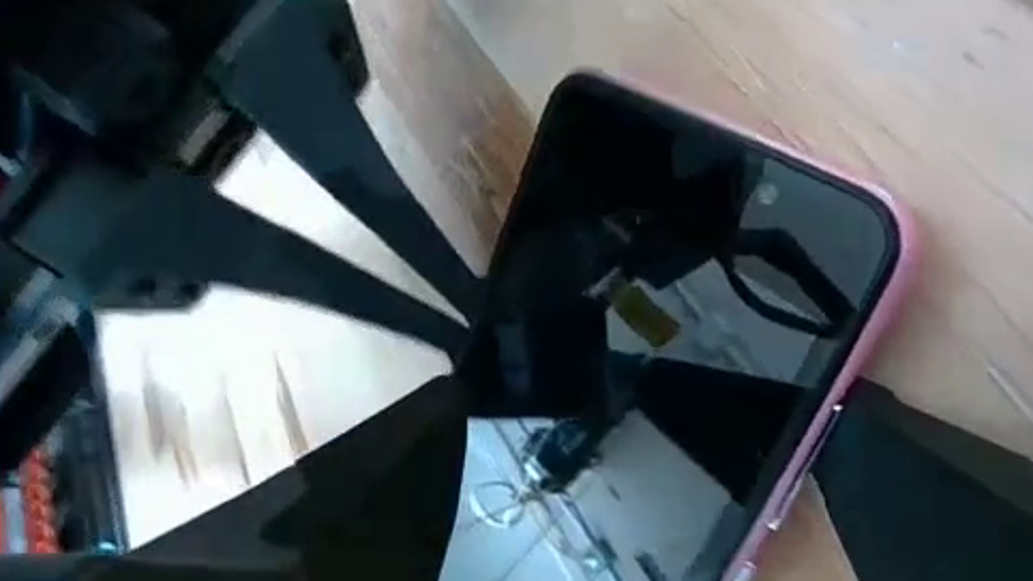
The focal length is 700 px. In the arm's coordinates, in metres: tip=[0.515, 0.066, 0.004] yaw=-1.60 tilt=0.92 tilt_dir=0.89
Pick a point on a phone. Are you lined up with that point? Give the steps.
Phone: pixel (697, 279)
Going straight down, the gripper lands at: (683, 408)
Gap right in the image ≈ 0.004 m
Gap up in the image ≈ 0.021 m
Image right, in the arm's axes = (cos(yaw), sin(yaw)) = (cos(-1.60), sin(-1.60)) = (-0.029, -1.000)
Image up, in the arm's axes = (-sin(yaw), cos(yaw)) = (1.000, -0.029)
Move = gap right · image right + gap up · image up = 0.004 · (-0.029, -1.000) + 0.021 · (1.000, -0.029) = (0.021, -0.005) m
Target = tip + move = (0.515, 0.066) + (0.021, -0.005) = (0.536, 0.061) m
Length of the move = √(0.021² + (-0.005)²) = 0.022 m
Lined up (within 0.02 m)? 0.022 ≥ 0.02, so no
